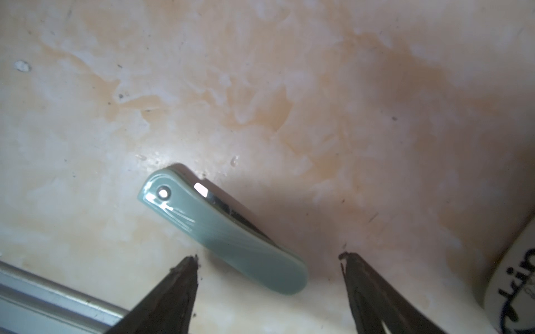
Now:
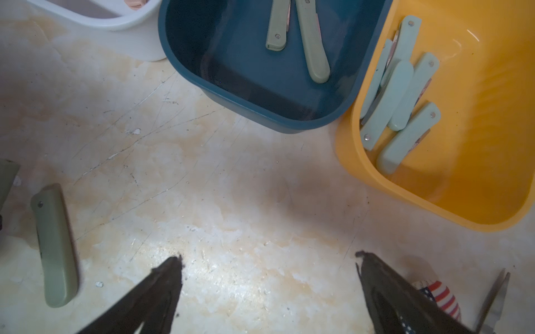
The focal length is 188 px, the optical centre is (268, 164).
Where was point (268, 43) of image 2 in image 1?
out of view
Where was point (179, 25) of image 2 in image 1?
out of view
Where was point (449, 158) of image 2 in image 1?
out of view
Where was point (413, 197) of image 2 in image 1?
out of view
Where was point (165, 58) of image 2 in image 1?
out of view
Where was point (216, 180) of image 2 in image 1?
out of view
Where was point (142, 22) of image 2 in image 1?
out of view
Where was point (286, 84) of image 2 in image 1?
out of view
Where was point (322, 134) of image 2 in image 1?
out of view
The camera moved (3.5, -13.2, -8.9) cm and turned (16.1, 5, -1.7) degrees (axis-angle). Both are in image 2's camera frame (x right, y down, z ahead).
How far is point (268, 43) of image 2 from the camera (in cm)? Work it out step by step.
Match in image 1: out of view, so can't triangulate
Estimated depth ~ 20.6 cm
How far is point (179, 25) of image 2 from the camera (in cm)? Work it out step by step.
Match in image 1: out of view, so can't triangulate
Estimated depth ~ 15.8 cm
